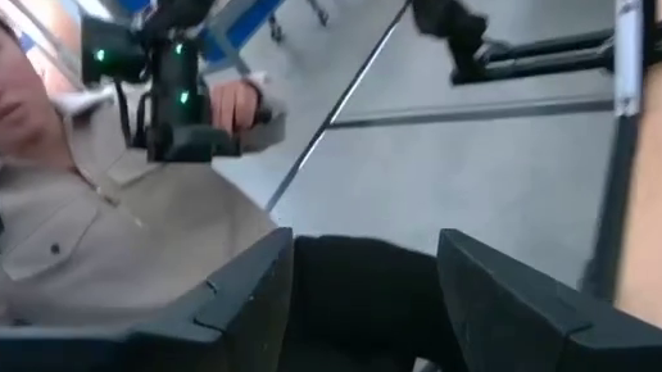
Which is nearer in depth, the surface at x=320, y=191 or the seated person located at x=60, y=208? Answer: The seated person located at x=60, y=208.
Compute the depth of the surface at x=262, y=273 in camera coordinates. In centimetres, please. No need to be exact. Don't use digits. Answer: Eight centimetres.
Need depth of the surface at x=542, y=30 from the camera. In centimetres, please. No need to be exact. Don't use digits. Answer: Two hundred eleven centimetres.
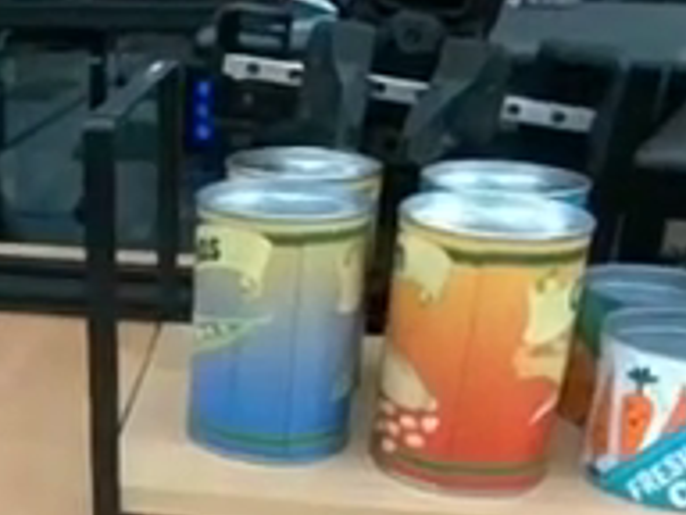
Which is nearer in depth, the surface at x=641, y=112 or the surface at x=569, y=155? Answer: The surface at x=569, y=155.
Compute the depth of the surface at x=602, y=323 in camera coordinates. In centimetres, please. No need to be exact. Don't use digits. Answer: Forty-nine centimetres.
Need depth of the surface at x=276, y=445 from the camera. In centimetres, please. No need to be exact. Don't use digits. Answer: Forty-six centimetres.
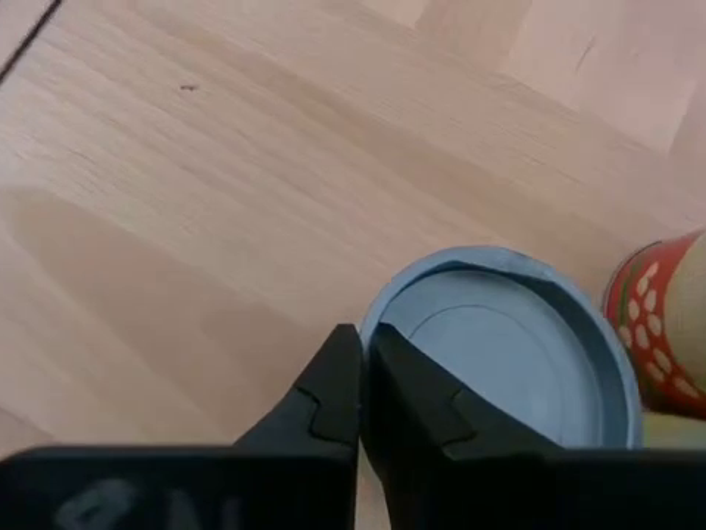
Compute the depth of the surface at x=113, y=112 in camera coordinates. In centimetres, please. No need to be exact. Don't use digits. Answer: Seventeen centimetres.
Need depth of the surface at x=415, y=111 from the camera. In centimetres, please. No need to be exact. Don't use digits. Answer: Nineteen centimetres.
